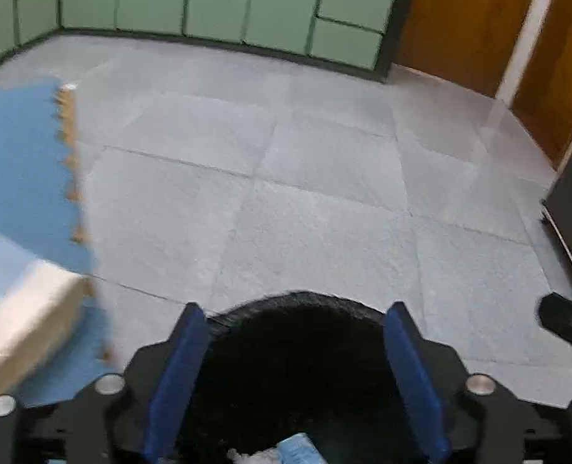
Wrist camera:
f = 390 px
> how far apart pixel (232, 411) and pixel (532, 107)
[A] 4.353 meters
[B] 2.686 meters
B
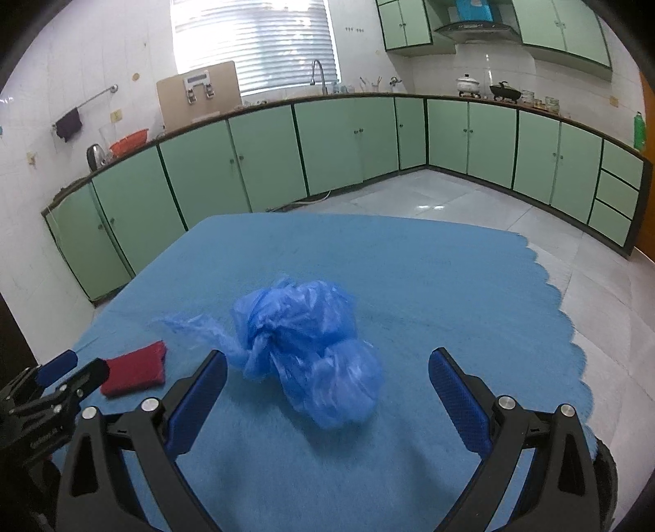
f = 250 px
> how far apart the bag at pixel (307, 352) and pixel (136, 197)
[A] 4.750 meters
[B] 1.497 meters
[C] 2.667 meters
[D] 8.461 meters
B
